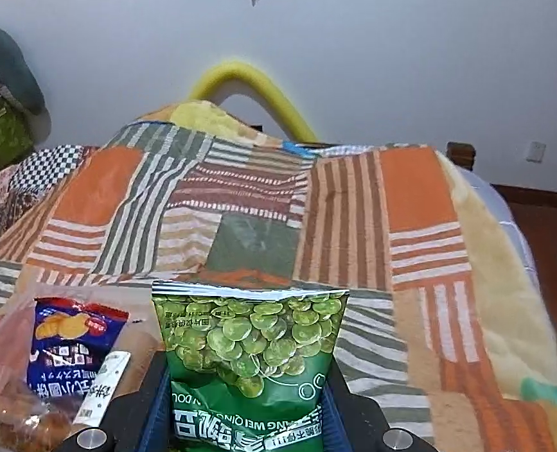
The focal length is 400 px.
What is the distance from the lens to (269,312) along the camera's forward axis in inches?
4.07

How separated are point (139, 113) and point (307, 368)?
1625 mm

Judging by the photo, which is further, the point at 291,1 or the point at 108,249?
the point at 291,1

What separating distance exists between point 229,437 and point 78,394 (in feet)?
0.66

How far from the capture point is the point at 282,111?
146.7 cm

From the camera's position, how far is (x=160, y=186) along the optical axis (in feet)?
1.98

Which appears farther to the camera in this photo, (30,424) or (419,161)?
(419,161)

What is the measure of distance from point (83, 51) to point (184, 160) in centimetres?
110.1

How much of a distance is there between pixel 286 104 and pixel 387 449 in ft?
4.85

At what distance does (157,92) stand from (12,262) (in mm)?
1130

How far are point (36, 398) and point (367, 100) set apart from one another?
1.45 metres

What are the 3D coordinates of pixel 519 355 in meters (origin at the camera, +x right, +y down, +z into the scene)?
(0.263, 0.129, 0.353)

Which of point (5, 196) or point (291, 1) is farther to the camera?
point (291, 1)

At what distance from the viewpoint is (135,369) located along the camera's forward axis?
23.2 centimetres

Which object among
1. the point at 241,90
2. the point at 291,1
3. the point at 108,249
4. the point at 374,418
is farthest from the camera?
the point at 241,90

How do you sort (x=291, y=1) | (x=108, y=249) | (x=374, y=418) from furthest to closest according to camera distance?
(x=291, y=1) → (x=108, y=249) → (x=374, y=418)

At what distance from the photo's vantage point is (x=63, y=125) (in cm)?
156.5

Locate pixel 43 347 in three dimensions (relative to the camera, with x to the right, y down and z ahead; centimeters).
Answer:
(-17.2, 8.6, 24.3)

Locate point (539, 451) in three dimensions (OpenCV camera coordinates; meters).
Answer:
(0.182, 0.142, 0.191)

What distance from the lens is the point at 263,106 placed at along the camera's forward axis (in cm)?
147.5

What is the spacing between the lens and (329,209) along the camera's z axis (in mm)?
577

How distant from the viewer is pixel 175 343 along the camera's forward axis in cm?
9.9

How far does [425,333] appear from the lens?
400 millimetres
